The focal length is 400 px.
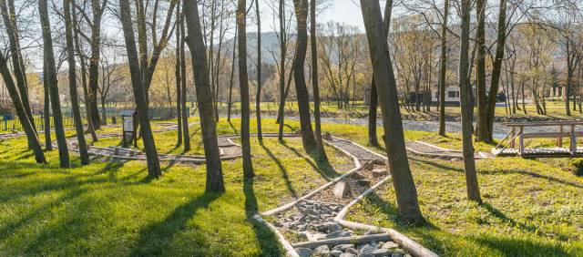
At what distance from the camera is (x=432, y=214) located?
6.84 metres

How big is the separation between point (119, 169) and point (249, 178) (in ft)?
11.7

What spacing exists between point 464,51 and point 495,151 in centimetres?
584

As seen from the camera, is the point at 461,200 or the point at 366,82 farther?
the point at 366,82

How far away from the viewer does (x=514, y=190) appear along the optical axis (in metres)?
8.23

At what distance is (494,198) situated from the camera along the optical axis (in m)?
7.87

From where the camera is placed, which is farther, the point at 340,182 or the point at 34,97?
the point at 34,97

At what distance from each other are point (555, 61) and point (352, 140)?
4176 centimetres

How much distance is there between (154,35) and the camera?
45.9 feet

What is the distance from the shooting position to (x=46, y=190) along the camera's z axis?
22.2 ft

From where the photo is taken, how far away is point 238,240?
190 inches

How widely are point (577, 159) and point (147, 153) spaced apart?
11792mm

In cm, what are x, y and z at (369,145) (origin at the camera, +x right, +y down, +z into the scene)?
(311, 67, 1594)

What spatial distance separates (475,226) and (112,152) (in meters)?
12.3

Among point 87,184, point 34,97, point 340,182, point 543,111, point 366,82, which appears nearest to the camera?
point 87,184

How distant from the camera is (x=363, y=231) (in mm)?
5523

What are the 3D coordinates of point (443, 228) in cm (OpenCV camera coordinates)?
(228, 150, 600)

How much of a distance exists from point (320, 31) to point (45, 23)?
37.2m

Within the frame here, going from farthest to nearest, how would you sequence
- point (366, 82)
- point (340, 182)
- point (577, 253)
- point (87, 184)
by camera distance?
point (366, 82), point (340, 182), point (87, 184), point (577, 253)

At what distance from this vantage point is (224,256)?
432 cm

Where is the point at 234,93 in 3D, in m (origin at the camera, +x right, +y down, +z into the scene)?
(-10.93, -6.73, 76.69)

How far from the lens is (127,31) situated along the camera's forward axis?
880 cm
